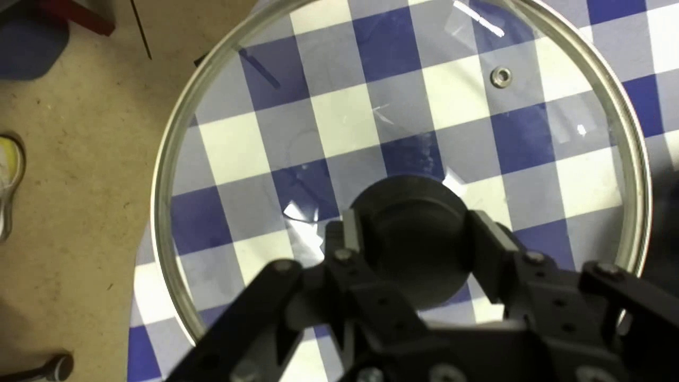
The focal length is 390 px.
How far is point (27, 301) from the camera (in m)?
1.047
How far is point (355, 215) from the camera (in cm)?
15.6
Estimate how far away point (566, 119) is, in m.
0.281
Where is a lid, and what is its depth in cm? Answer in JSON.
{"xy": [350, 93], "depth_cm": 27.4}
